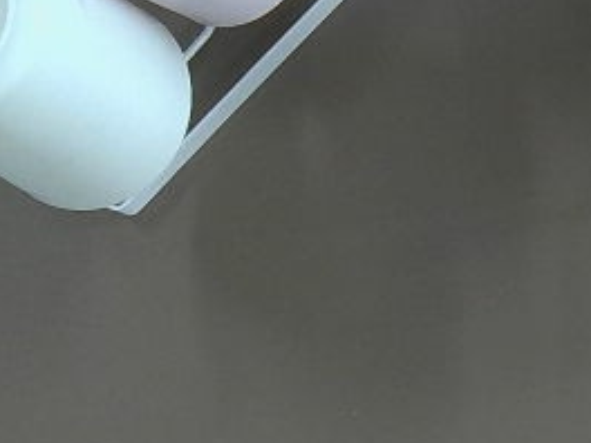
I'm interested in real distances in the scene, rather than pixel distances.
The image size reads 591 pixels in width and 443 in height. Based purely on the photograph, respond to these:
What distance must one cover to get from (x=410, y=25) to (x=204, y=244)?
127 millimetres

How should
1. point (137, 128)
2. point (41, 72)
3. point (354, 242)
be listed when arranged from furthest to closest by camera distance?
point (354, 242), point (137, 128), point (41, 72)

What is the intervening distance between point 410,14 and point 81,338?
197mm

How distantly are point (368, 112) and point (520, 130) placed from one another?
6.5 cm

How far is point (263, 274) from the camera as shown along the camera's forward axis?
44.7cm

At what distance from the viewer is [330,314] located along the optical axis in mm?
436

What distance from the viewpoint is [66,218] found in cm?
47.5

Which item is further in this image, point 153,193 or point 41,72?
point 153,193

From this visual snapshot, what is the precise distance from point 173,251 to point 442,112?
0.422ft

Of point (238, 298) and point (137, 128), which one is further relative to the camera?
point (238, 298)

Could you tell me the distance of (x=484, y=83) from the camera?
0.43 metres

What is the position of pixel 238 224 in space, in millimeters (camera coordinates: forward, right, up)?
(454, -24, -2)

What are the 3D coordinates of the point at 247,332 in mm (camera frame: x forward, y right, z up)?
(445, -20, -47)

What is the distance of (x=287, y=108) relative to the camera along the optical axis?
17.93 inches

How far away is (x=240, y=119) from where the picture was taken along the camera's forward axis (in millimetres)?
461

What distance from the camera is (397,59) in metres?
0.45

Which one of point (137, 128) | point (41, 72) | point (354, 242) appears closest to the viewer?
point (41, 72)

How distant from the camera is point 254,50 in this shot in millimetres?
462

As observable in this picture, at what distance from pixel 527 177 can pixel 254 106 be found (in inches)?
4.78

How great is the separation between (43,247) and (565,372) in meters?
0.23

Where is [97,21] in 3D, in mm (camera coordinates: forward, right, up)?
(334, -58, 59)

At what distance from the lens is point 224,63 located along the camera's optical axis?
0.47 metres
